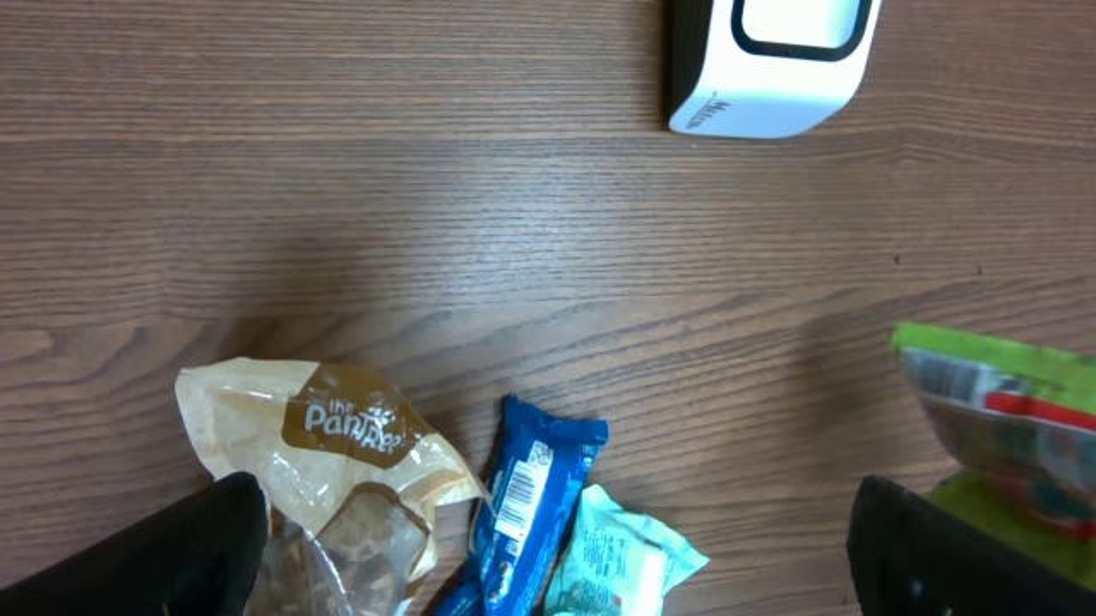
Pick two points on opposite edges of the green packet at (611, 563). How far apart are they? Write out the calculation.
True size ≈ 5.8 cm
Opposite edges: (568, 548), (673, 585)
Size in pixels = √((673 - 568)² + (585 - 548)²) = 111 px
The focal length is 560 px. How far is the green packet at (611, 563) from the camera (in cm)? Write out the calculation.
Distance = focal length · true size / size in pixels = 560 · 5.8 / 111 = 29.3 cm
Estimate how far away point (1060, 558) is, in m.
0.236
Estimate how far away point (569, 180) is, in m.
0.313
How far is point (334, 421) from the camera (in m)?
0.243
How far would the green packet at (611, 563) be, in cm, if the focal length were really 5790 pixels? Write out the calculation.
Distance = focal length · true size / size in pixels = 5790 · 5.8 / 111 = 302.5 cm
